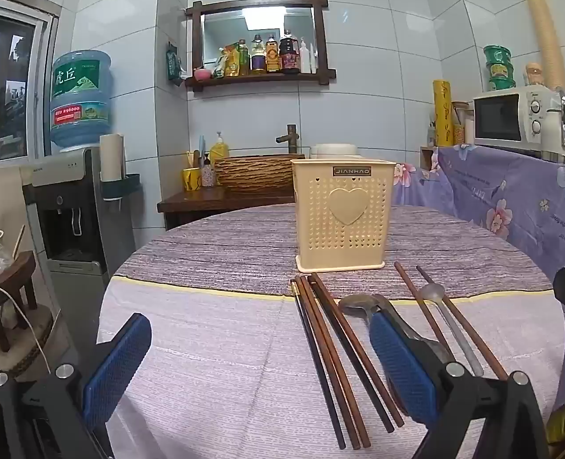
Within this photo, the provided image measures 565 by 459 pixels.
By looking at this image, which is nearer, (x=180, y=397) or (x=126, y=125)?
(x=180, y=397)

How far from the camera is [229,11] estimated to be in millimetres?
1140

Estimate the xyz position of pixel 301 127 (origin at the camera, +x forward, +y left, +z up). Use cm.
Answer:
(134.9, -10.5, 53.0)

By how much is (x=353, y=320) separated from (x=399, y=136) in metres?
1.377

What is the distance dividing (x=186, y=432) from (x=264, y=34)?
1.598 meters

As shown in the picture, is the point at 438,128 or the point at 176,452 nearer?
the point at 176,452

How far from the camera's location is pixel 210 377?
0.197m

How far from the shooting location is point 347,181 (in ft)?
1.126

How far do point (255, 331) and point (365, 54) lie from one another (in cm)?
151.9

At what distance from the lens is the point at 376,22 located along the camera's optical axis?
1158mm

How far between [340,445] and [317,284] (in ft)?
0.723

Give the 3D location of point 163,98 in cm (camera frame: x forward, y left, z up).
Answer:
(99.0, 50.2, 57.1)

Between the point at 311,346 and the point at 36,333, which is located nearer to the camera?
the point at 311,346

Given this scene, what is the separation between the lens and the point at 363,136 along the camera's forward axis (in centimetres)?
136.4

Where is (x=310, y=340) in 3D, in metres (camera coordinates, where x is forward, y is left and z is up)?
(0.246, -0.028, -0.106)

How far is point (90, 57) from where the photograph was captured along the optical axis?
67.2cm

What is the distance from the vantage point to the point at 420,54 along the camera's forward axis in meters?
1.207

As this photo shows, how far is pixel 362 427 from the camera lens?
14.3 cm

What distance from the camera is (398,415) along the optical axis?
5.87 inches

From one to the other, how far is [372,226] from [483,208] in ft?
2.617

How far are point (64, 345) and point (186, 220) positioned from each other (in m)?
0.835

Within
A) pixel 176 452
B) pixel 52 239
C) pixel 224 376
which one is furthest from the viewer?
pixel 52 239

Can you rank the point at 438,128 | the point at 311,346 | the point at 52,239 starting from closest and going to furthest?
the point at 311,346, the point at 52,239, the point at 438,128
